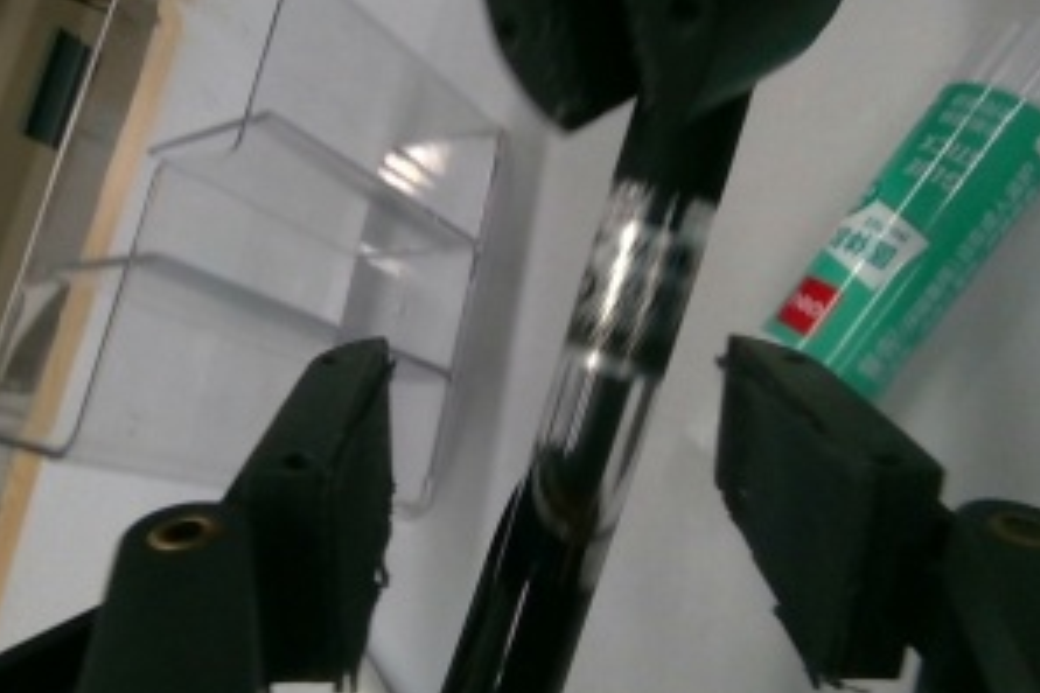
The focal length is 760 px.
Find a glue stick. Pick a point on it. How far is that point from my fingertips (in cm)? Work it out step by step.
Where the fingertips would meet: pixel (545, 404), depth: about 11.4 cm
Glue stick: pixel (1017, 110), depth: about 12.9 cm
Forward = object depth - fingertip depth = 12.9 - 11.4 = 1.5 cm
Right of the fingertips: about 8.2 cm
Down from the fingertips: about -4.9 cm
Distance = sqrt(forward^2 + right^2 + down^2) = sqrt(1.5^2 + 8.2^2 + (-4.9)^2) = 9.7 cm
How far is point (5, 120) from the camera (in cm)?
134.7
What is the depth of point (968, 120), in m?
0.133
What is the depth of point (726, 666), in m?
0.156
